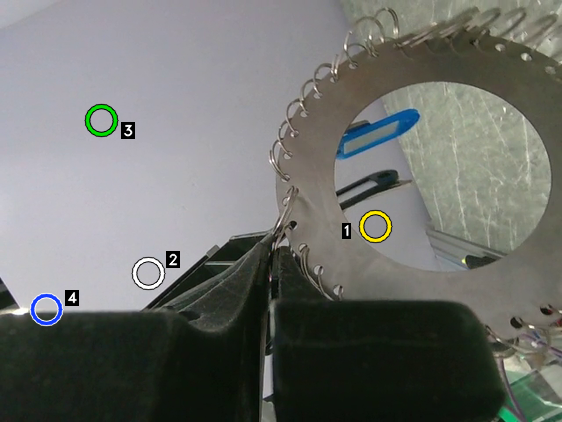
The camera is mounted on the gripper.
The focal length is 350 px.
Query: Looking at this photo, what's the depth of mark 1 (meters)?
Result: 0.752
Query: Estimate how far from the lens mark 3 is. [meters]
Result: 0.681
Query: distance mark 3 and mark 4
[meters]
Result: 0.409
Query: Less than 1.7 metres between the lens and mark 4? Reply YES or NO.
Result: YES
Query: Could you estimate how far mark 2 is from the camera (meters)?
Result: 0.723
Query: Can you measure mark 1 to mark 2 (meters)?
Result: 0.494
